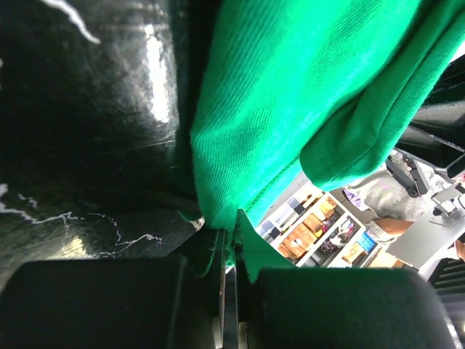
### The green cloth located at (328,79): nearer than 4 centimeters to the end effector's fingertips?
No.

